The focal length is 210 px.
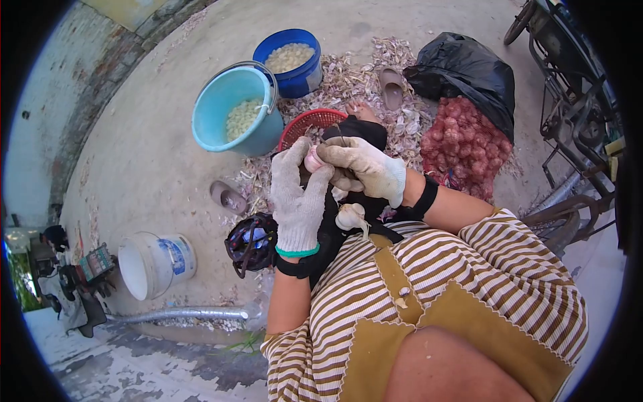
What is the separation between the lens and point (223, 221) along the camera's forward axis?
2.971ft

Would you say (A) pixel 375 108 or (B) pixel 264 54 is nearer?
(B) pixel 264 54

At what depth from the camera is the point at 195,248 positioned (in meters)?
0.929

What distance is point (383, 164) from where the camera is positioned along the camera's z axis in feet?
0.857

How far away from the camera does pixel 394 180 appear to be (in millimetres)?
266

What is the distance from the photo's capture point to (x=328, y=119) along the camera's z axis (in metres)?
0.752

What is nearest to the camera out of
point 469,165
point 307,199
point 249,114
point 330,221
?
point 307,199

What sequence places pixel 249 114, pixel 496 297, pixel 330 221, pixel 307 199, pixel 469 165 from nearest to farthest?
pixel 496 297
pixel 307 199
pixel 330 221
pixel 469 165
pixel 249 114

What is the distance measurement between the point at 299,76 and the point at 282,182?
0.609 meters

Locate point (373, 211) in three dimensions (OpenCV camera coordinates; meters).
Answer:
(0.110, 0.015, 0.391)

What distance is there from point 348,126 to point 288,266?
34.3 cm

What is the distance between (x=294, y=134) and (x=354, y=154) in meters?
0.605

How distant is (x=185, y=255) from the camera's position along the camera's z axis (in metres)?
0.859

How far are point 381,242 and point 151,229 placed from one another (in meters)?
1.310

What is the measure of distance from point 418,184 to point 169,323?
159.4cm

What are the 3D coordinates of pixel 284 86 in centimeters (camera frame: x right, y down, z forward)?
(-12.6, -46.0, 70.9)

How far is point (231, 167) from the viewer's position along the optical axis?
2.965 feet

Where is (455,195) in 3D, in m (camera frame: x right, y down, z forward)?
(0.203, -0.012, 0.254)

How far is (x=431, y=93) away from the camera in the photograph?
0.655m

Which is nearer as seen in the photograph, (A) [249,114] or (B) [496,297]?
(B) [496,297]

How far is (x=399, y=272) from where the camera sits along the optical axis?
21.4 centimetres

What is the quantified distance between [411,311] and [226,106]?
35.90 inches
